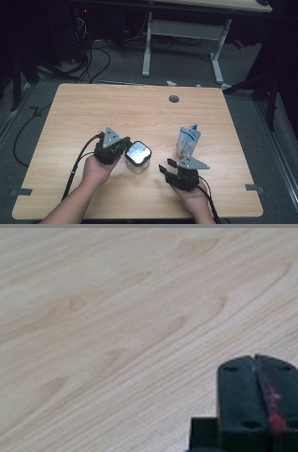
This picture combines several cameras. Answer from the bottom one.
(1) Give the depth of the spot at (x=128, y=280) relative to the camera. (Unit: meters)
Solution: 0.32 m
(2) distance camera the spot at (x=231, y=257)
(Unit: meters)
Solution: 0.33 m
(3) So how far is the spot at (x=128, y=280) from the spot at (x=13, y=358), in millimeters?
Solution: 97 mm
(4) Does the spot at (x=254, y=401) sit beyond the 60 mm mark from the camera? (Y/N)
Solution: Y
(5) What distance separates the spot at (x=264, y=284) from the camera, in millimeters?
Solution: 303 mm
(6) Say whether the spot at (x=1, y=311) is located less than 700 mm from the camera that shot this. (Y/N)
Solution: Y
